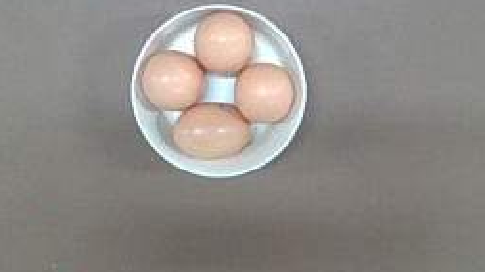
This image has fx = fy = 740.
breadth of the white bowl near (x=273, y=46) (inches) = 4.7
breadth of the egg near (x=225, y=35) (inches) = 1.6
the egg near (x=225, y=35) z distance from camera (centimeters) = 49.5
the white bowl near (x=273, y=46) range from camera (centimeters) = 52.4
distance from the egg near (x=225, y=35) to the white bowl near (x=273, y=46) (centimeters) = 4.5
